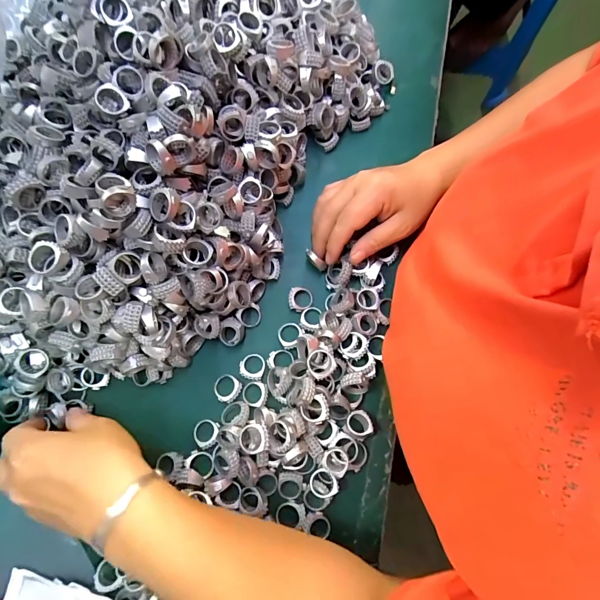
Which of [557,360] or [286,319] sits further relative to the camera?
[286,319]

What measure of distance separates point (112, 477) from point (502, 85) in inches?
52.83

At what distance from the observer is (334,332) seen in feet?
1.059

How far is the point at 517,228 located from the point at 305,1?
12.68 inches

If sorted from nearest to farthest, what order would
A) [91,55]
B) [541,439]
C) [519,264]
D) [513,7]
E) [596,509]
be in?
[596,509]
[541,439]
[519,264]
[91,55]
[513,7]

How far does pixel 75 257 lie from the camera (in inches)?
10.59

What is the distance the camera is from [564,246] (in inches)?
7.16

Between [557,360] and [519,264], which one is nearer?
[557,360]

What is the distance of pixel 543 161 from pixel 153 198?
26.3cm

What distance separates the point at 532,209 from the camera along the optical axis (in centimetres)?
21.1

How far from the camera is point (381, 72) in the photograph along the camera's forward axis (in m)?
0.386

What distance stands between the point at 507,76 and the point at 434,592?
1.295 m

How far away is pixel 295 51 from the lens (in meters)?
0.316

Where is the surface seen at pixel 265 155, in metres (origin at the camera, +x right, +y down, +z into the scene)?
(-0.032, -0.132, 0.330)

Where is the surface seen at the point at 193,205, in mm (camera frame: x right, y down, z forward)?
(-82, -72, 277)

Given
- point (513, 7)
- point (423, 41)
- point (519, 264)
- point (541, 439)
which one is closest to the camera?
point (541, 439)

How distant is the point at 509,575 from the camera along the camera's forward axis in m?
0.144

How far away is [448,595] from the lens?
183 millimetres

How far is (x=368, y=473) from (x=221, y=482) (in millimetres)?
129

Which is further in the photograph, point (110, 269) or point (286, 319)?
point (286, 319)

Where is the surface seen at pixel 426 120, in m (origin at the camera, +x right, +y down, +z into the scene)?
(0.139, -0.197, 0.395)

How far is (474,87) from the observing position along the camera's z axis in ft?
3.390

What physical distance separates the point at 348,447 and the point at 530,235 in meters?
0.221
